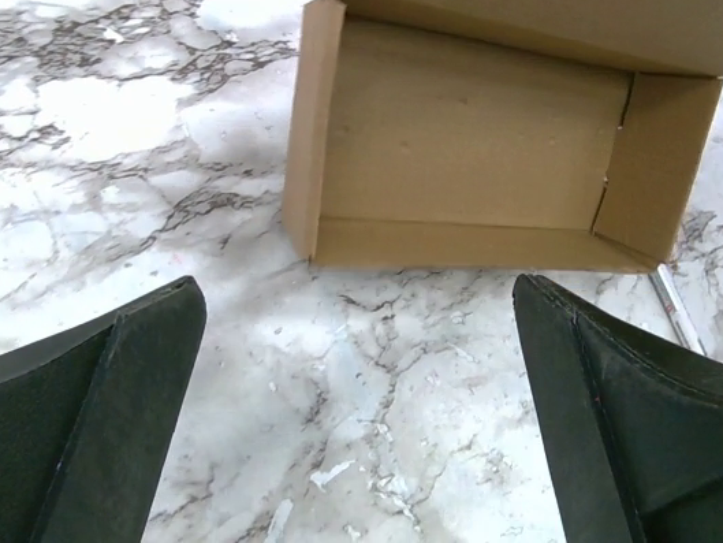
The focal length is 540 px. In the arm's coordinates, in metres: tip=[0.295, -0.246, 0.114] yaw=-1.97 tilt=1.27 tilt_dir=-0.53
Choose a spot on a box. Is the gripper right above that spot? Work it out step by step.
Box: at (511, 63)
Going straight down, the gripper lands at: (281, 341)
Error right in the image ~ 0.084 m
Error up in the image ~ 0.121 m
Image right, in the arm's axes = (cos(yaw), sin(yaw)) = (cos(-1.97), sin(-1.97)) = (-0.389, -0.921)
Image up, in the arm's axes = (-sin(yaw), cos(yaw)) = (0.921, -0.389)
Move = error right * image right + error up * image up = 0.084 * (-0.389, -0.921) + 0.121 * (0.921, -0.389) = (0.079, -0.124) m
Goal = tip + move = (0.295, -0.246) + (0.079, -0.124) = (0.374, -0.370) m
Length of the move = sqrt(0.079**2 + (-0.124)**2) = 0.147 m
Lined up (within 0.02 m)? 0.147 >= 0.02, so no
